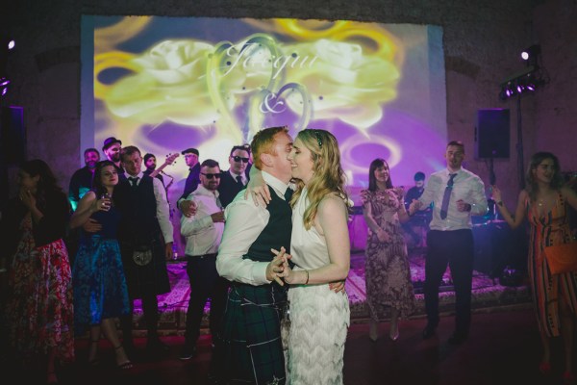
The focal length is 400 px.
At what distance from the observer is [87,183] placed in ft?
16.1

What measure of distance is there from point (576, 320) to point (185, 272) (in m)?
5.02

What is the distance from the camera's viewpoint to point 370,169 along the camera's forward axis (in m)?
4.00

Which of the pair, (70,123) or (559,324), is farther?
(70,123)

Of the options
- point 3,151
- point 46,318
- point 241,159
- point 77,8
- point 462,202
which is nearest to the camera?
point 46,318

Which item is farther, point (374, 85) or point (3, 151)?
point (374, 85)

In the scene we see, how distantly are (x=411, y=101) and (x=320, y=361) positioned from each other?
7048mm

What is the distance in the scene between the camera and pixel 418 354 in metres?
3.52

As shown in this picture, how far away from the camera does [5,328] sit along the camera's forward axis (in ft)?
10.1

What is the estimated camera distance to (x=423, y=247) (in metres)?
8.07

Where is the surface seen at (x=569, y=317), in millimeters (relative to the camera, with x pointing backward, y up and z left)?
(-3094, -962, -2173)

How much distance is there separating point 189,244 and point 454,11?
24.9ft

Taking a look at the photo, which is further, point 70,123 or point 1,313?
point 70,123

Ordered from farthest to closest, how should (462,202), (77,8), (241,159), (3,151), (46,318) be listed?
(77,8)
(3,151)
(241,159)
(462,202)
(46,318)

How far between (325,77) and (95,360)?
605 cm

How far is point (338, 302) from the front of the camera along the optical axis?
1858 mm

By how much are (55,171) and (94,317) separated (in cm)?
498

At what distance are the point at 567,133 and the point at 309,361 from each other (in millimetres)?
8110

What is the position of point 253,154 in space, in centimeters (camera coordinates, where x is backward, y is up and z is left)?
(-191, 18, 17)

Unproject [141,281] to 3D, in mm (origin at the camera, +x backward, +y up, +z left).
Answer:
(-3549, -788, 1300)

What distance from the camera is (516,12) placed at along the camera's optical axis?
8516mm

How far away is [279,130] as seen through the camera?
1907 mm

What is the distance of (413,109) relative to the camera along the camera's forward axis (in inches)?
313
